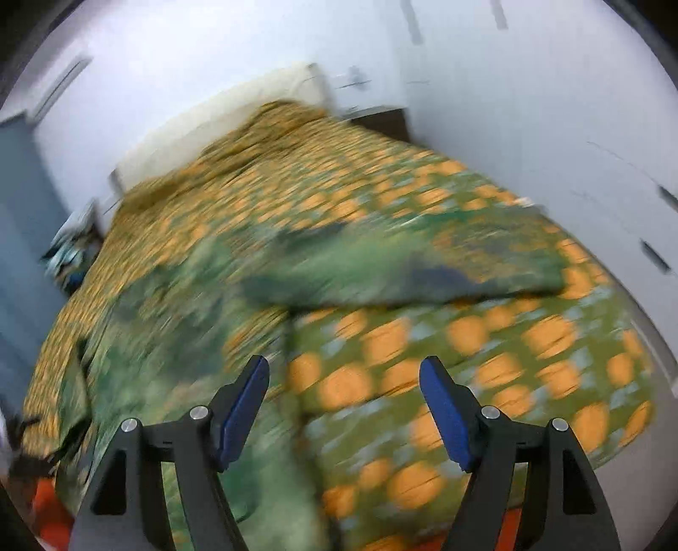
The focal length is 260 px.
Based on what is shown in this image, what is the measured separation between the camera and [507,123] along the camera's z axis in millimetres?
881

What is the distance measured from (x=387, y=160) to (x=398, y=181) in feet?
0.428

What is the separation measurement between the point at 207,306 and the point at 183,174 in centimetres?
117.7

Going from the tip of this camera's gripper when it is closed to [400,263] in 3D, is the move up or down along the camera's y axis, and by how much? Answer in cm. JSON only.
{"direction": "up", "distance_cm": 7.0}

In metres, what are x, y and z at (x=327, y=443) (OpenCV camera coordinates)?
(-0.014, 0.139, 0.212)

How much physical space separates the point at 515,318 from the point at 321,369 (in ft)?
0.711

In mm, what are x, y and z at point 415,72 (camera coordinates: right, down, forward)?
(508, -1533, 1294)

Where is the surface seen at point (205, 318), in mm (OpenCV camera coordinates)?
(-204, 40, 353)

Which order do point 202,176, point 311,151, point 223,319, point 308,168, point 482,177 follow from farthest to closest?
point 202,176, point 311,151, point 308,168, point 482,177, point 223,319

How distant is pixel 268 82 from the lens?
124.3 cm

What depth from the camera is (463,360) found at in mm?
233

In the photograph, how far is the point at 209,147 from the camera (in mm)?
1236

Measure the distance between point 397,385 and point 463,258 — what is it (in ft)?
0.530

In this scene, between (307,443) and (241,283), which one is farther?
(241,283)

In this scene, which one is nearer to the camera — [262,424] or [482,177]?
[262,424]

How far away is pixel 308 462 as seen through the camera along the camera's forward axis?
191mm

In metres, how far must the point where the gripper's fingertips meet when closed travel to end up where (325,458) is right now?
0.133

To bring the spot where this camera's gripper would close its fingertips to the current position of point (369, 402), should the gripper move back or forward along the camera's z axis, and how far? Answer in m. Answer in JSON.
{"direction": "forward", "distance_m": 0.107}

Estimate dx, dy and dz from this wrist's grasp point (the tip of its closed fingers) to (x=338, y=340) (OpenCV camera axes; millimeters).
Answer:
(-6, 18, 161)

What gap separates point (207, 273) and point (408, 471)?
1.464 ft

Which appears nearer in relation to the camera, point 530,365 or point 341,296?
point 530,365

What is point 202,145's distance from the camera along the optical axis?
1337 mm

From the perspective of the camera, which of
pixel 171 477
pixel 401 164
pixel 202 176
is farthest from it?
pixel 202 176

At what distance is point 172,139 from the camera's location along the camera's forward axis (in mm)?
1288

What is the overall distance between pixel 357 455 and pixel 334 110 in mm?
2020

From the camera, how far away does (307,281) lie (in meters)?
0.330

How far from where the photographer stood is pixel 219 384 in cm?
26.3
